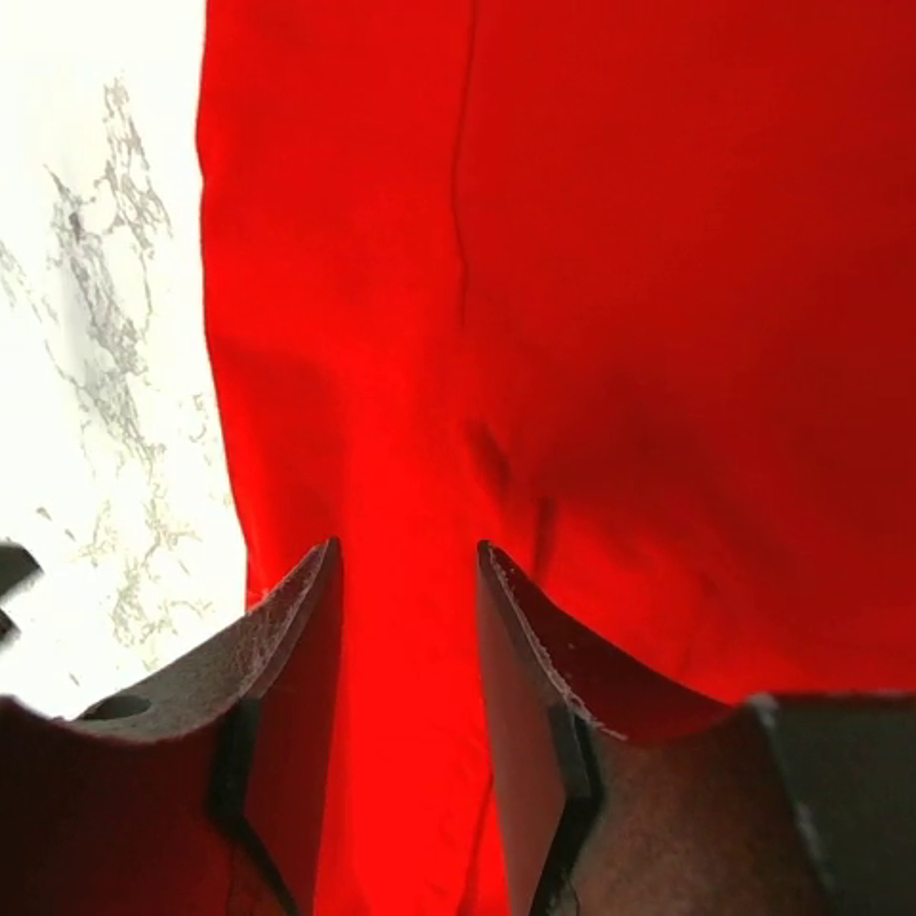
> Tell me the gap between the fingertips and the red cloth seen at column 638, row 294.
69 mm
